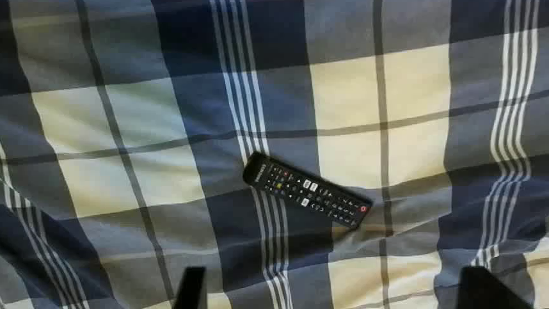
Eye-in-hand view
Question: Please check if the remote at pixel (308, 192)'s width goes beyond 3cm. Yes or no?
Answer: yes

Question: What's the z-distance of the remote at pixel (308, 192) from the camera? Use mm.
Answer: 602mm

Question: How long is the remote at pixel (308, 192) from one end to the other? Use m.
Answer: 0.169m

